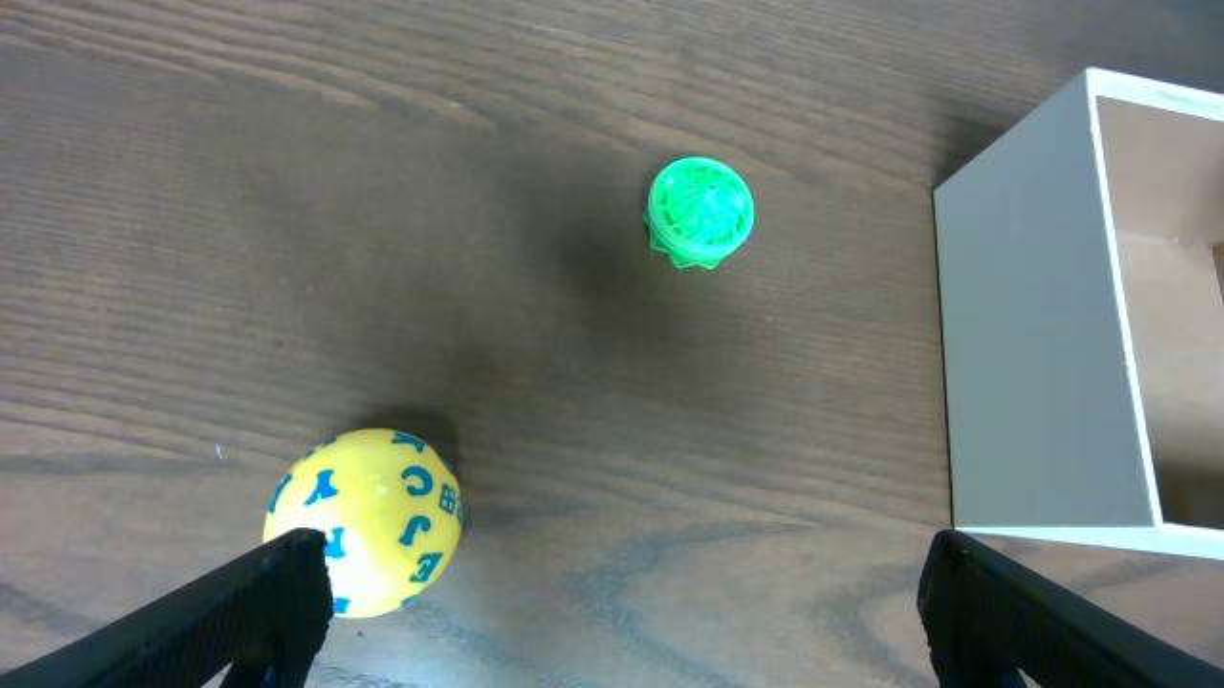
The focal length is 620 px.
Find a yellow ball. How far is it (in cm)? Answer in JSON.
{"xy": [368, 490], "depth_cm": 20.1}
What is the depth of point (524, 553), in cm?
26.2
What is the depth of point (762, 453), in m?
0.291
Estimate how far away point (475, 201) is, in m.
0.303
